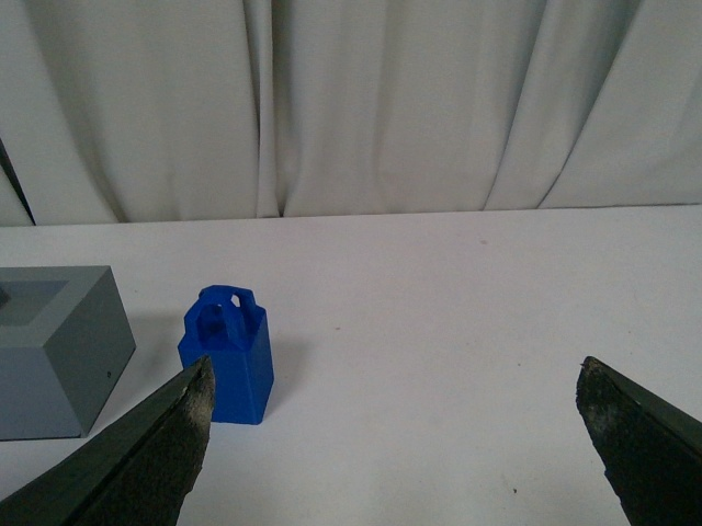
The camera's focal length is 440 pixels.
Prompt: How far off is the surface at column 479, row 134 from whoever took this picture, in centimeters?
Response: The depth is 55 cm.

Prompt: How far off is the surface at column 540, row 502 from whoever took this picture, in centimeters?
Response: The depth is 26 cm.

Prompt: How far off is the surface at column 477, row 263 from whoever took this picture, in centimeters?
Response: The depth is 50 cm.

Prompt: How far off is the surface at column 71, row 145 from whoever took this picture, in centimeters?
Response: The depth is 51 cm.

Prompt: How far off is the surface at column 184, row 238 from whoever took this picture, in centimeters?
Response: The depth is 56 cm.

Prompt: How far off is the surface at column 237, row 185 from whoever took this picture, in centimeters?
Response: The depth is 57 cm.

